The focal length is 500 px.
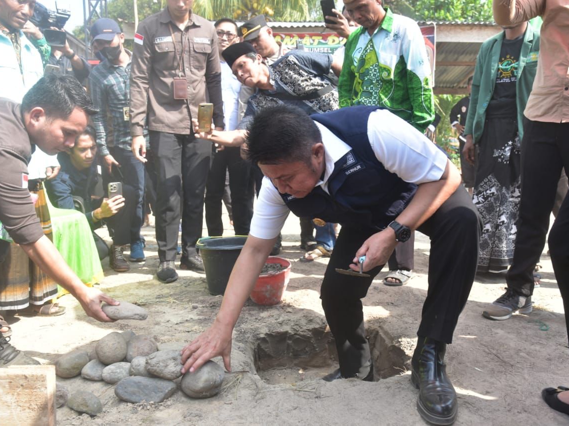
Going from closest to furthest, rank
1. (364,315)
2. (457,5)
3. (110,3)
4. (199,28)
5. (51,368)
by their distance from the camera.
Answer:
(51,368), (364,315), (199,28), (457,5), (110,3)

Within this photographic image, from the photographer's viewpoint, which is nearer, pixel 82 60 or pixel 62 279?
pixel 62 279

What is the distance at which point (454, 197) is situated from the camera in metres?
2.18

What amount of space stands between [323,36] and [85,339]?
8604mm

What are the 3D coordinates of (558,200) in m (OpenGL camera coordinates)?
(2.10, 0.09, -3.83)

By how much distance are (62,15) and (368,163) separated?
176 inches

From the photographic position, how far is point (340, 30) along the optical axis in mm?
3960

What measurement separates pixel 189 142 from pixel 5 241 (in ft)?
5.39

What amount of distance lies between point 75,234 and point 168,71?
4.97 ft

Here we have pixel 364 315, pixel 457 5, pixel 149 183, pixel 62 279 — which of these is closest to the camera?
pixel 62 279

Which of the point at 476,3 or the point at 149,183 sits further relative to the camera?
the point at 476,3

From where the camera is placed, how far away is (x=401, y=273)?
3901 mm

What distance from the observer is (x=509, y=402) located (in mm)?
2179

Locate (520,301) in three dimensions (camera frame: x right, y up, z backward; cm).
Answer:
(149, -56, -317)

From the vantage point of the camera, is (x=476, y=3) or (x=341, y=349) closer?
(x=341, y=349)

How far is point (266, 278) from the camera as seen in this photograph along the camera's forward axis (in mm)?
3305

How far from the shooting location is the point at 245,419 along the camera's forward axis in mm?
2071

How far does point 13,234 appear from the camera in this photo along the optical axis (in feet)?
7.69

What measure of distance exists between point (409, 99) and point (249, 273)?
6.07ft

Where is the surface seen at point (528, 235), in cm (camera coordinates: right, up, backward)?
(147, -13, -301)

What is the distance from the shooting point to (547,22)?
2825 mm

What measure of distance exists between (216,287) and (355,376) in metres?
1.35

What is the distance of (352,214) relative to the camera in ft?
7.09
